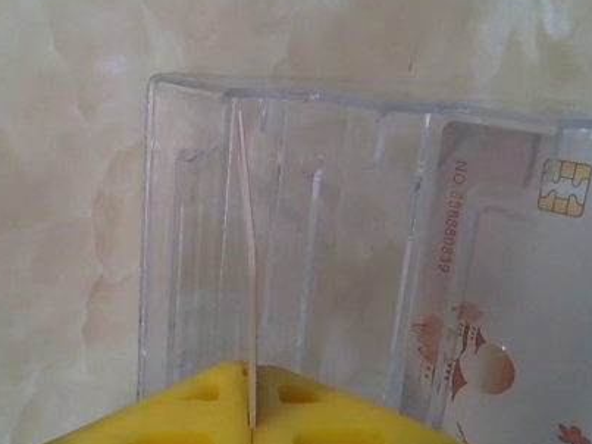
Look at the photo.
nearer item, the point at (181, 274) vs the point at (140, 72): the point at (140, 72)
depth reading for the point at (169, 122): 15 centimetres
measured depth of the point at (318, 63): 17 centimetres
